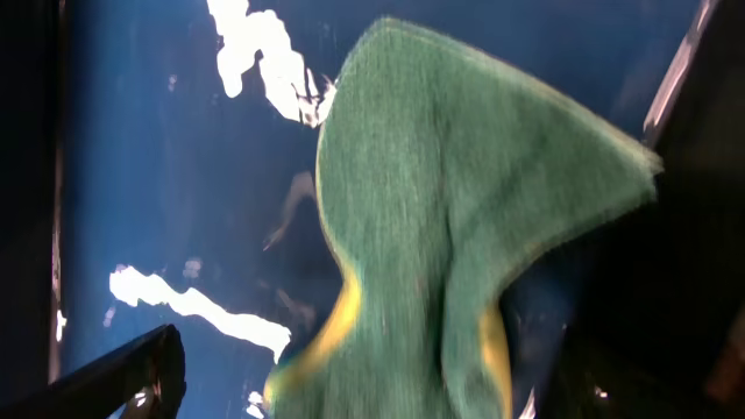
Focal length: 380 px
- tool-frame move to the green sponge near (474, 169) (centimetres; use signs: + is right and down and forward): [2.7, -3.9, 2.2]
